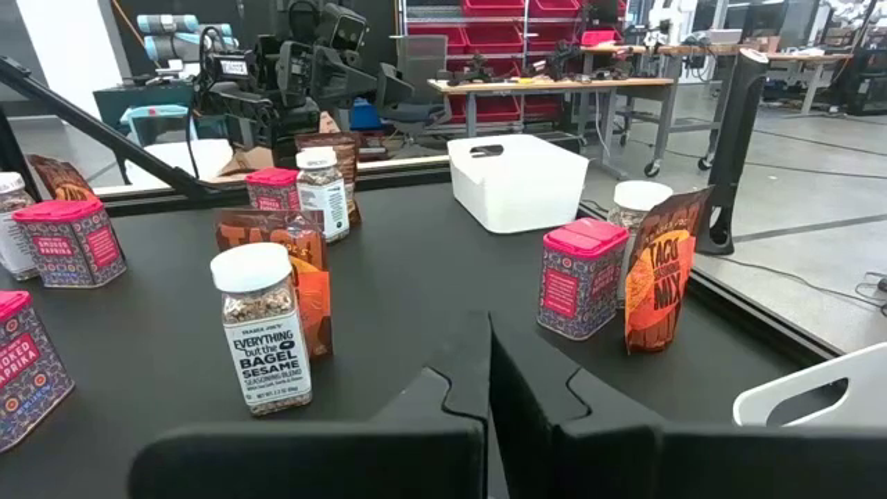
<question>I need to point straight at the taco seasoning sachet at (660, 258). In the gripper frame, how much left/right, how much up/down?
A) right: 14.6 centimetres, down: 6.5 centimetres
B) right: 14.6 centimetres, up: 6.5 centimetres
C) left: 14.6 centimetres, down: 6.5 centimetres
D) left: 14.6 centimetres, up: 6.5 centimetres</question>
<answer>A)</answer>
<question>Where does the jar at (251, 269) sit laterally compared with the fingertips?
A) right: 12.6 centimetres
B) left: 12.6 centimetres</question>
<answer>B)</answer>
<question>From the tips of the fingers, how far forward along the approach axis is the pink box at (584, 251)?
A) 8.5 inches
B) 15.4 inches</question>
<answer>A)</answer>
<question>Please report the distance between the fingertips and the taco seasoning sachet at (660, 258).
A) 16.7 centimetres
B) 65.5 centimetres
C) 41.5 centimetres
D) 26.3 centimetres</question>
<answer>D)</answer>
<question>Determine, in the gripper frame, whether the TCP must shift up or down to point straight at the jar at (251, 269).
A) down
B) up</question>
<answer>A)</answer>
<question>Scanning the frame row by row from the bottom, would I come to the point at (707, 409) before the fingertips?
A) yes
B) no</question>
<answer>A)</answer>
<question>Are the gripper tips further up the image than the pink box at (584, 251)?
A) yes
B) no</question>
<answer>B)</answer>
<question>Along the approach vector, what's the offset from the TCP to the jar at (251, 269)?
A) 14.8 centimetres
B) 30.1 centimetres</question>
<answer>A)</answer>
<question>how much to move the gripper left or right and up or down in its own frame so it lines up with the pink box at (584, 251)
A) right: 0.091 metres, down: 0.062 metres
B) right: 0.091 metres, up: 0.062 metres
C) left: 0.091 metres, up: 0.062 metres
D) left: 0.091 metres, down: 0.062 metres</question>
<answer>A)</answer>
